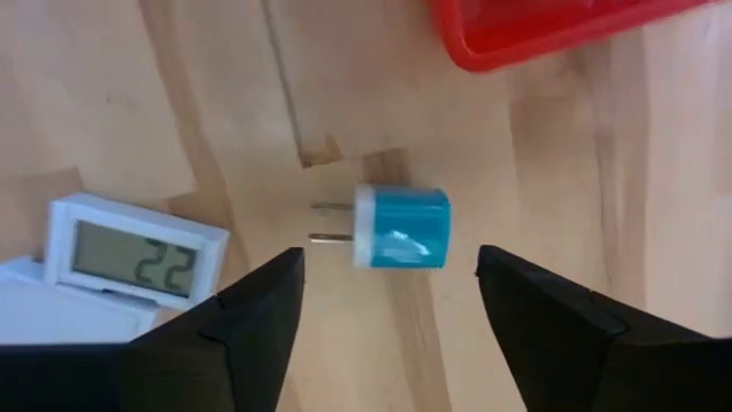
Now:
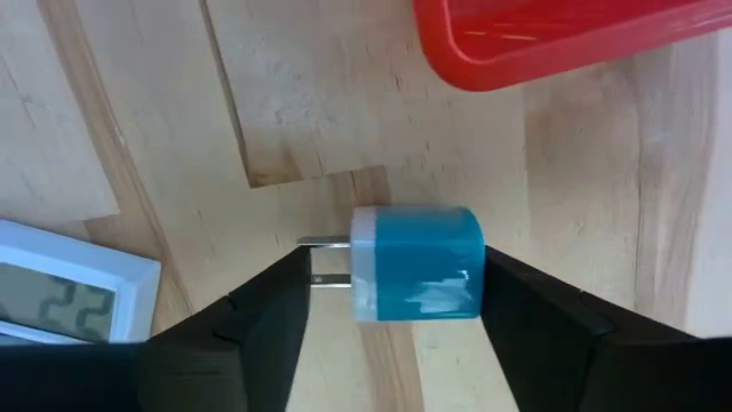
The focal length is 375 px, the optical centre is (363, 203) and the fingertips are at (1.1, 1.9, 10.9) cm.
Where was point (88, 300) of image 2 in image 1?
[175, 259]
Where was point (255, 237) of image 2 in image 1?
[304, 209]
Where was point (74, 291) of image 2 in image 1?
[165, 251]
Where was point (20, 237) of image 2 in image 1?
[118, 211]
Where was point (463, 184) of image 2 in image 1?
[466, 160]
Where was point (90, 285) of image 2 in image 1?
[179, 246]
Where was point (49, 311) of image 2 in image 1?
[143, 270]
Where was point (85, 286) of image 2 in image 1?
[174, 247]
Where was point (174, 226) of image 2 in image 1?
[240, 201]
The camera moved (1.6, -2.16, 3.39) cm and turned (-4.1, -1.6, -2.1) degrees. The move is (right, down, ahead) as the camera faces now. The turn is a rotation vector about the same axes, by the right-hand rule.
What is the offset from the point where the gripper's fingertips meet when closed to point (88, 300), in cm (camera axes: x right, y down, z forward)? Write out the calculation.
Match in image 1: (175, 259)
Lens distortion: small
Without the rotation = (175, 259) rotated by (4.1, 1.6, 2.1) degrees = (188, 225)
Disparity in x = 188 − 88 = 100 px
Pixels from centre = 188 − 363 = -175 px
Depth = (focal length × move right − pixels from centre × move ahead) / disparity = (375 × 1.6 − (-175) × 3.39) / 100 = (600 − (-593.25)) / 100 = 1193.25 / 100 = 11.9 cm
Right of the camera ≈ -8.9 cm
Down from the camera ≈ 3.1 cm
From the fingertips = (right, down, depth) − fingertips = (-8.9, 3.1, 11.9) − (1.1, 1.9, 10.9) = (-10.0, 1.2, 1.0) cm
Is that point where the fingertips would close? no
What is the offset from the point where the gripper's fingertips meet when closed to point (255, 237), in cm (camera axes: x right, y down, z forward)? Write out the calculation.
Match in image 1: (304, 209)
Lens distortion: small
Without the rotation = (304, 209) rotated by (4.1, 1.6, 2.1) degrees = (315, 180)
Disparity in x = 315 − 255 = 60 px
Pixels from centre = 315 − 363 = -48 px
Depth = (focal length × move right − pixels from centre × move ahead) / disparity = (375 × 1.6 − (-48) × 3.39) / 60 = (600 − (-162.72)) / 60 = 762.72 / 60 = 12.7 cm
Right of the camera = (x − centre x) × depth / focal length = (255 − 363) × 12.7 / 375 = -3.7 cm
Down from the camera = (y − centre y) × depth / focal length = (237 − 203) × 12.7 / 375 = 1.2 cm
From the fingertips = (right, down, depth) − fingertips = (-3.7, 1.2, 12.7) − (1.1, 1.9, 10.9) = (-4.8, -0.7, 1.8) cm
Is that point where the fingertips would close? no
